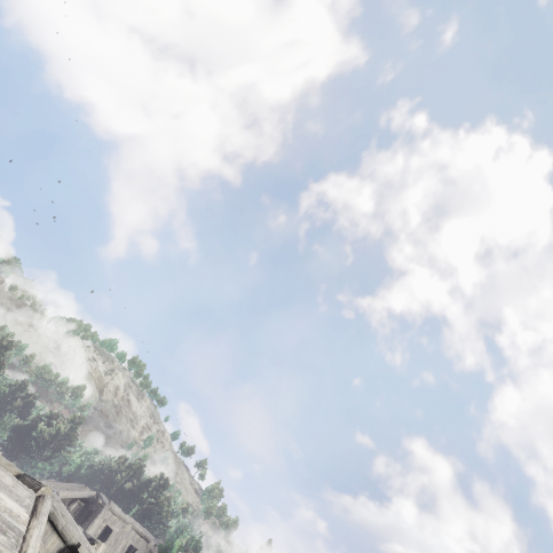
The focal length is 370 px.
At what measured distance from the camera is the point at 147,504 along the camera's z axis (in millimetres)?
73694

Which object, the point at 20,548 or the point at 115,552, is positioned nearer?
the point at 20,548

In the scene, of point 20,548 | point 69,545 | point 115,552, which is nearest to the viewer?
point 20,548

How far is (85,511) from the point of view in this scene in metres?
26.2

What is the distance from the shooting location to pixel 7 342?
7126cm

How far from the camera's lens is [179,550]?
30.9 m

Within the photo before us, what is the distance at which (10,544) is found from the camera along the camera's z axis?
7311 millimetres

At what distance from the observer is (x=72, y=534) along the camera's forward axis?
9.28 metres

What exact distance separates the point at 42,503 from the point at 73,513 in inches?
1170

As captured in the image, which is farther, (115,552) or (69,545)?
(115,552)

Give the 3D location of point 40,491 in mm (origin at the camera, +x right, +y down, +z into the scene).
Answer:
(-5649, 5177, 9082)

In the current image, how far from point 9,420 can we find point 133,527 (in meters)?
57.8

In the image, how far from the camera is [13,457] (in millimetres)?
58693

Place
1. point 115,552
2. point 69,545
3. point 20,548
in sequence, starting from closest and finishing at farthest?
point 20,548, point 69,545, point 115,552

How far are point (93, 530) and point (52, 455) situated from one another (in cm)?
4327

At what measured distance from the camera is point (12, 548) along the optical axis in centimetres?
726

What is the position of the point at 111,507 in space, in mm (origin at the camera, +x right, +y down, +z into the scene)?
(-11121, 15699, 25507)

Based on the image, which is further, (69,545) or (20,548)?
(69,545)

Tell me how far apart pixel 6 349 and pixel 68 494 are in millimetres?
57636

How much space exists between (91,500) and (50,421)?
136ft

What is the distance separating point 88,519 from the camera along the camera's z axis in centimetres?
2513

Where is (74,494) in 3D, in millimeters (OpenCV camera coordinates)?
(-13900, 15080, 26110)

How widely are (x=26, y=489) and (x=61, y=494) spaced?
21.4 meters
